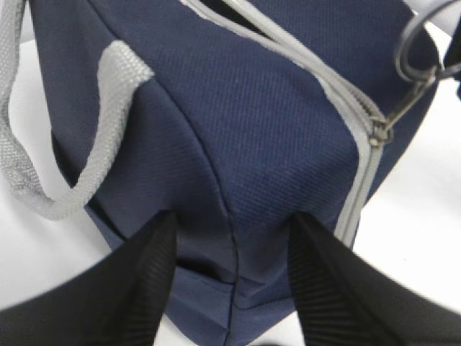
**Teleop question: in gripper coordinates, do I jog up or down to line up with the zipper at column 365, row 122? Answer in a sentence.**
For pointing at the zipper at column 365, row 122, the required vertical shift in the gripper's own frame is up.

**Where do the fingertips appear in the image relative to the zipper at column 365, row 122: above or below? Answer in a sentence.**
The fingertips appear below the zipper at column 365, row 122 in the image.

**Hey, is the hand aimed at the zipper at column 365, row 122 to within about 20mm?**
No

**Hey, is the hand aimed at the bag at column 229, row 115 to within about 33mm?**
No

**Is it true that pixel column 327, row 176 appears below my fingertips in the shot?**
No.

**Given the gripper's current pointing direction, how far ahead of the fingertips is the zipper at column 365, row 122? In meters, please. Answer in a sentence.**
To be level with the zipper at column 365, row 122, the gripper must still advance 0.013m.

